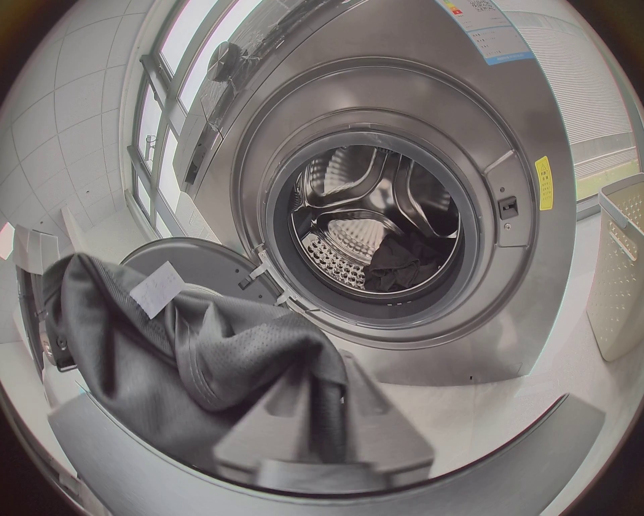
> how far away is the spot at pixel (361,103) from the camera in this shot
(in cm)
13.5
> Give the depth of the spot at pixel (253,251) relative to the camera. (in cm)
34.7
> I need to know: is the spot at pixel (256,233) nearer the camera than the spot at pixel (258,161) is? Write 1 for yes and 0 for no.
0
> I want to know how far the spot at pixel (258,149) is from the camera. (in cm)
20.9
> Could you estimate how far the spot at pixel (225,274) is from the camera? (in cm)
30.0
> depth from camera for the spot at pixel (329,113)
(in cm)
15.3
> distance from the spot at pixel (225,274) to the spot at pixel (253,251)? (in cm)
7.4
